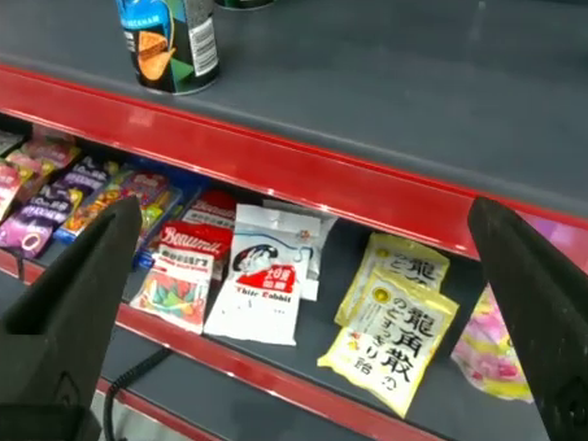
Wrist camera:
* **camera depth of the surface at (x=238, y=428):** 36 inches.
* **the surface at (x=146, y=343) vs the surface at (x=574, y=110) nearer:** The surface at (x=574, y=110).
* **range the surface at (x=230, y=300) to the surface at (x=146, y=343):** 19 inches.
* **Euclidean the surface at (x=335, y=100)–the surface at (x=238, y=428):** 32 inches.
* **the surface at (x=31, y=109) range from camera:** 14 inches.
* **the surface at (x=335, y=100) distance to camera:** 12 inches.
